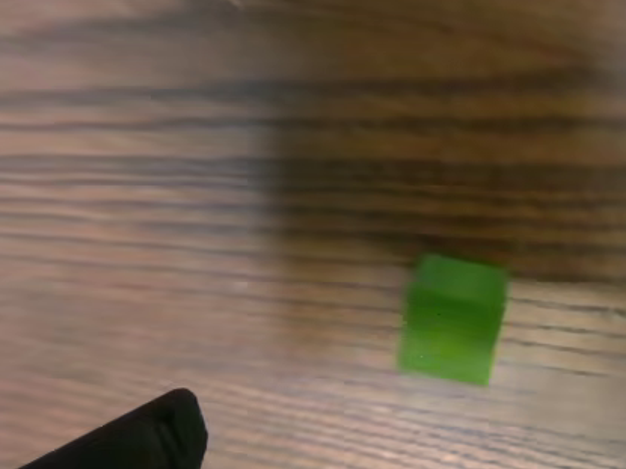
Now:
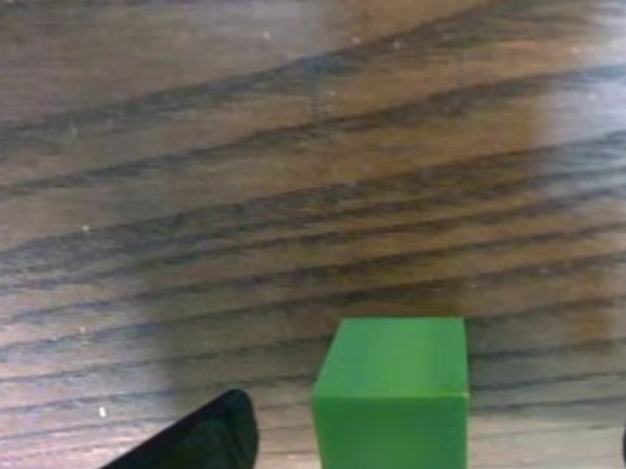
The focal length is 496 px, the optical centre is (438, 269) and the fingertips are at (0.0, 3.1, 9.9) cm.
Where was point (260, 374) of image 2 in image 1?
[357, 279]
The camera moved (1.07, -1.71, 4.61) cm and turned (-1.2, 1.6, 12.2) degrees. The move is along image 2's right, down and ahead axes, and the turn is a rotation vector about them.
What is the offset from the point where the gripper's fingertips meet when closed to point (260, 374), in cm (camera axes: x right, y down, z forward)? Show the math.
Same point in image 1: (357, 279)
Lens distortion: small
Without the rotation = (357, 279) rotated by (1.2, -1.6, -12.2) degrees = (346, 287)
Parallax in y = 287 − 374 = -87 px
Pixels from centre = 287 − 269 = 18 px
Depth = (focal length × move down − pixels from centre × move ahead) / parallax = (496 × (-1.71) − 18 × 4.61) / (-87) = (-848.16 − 82.98) / (-87) = -931.14 / (-87) = 10.7 cm
Right of the camera = (x − centre x) × depth / focal length = (260 − 438) × 10.7 / 496 = -3.8 cm
Down from the camera = (y − centre y) × depth / focal length = (374 − 269) × 10.7 / 496 = 2.3 cm
From the fingertips = (right, down, depth) − fingertips = (-3.8, 2.3, 10.7) − (0.0, 3.1, 9.9) = (-3.8, -0.8, 0.8) cm
Would the fingertips close on that exact spot? maybe
